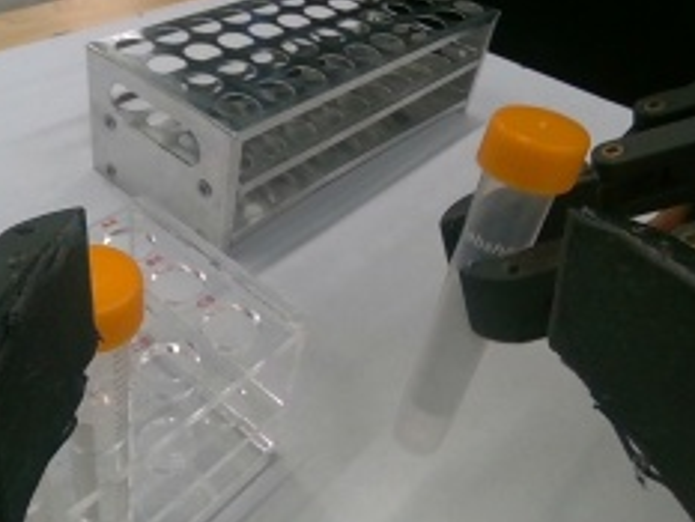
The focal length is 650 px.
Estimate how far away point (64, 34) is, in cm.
53.4
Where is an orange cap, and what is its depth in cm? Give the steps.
Location: (535, 141)
Endpoints: (488, 132), (580, 167)
Span in the image = sqrt((580 - 488)**2 + (167 - 132)**2) = 98 px
Actual span ~ 2.0 cm
Depth = focal length * actual span / span in the image = 650 * 2.0 / 98 = 13.3 cm
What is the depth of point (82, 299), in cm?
8.9
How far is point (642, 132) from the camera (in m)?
0.165
